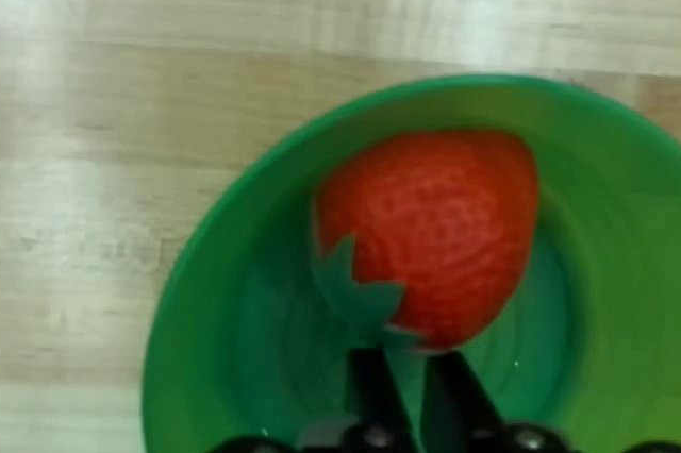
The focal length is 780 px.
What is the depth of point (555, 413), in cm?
19.4
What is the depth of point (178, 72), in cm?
17.3
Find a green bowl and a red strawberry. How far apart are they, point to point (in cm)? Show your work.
Green bowl: at (620, 355), depth ≈ 18.2 cm
Red strawberry: at (431, 198), depth ≈ 14.6 cm
Gap in the image plane ≈ 6.0 cm
Depth gap = 18.2 − 14.6 = 3.6 cm
Total distance = √(gap in the image plane² + depth gap²) = √(6.0² + 3.6²) = 7.0 cm
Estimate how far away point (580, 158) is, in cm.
16.0
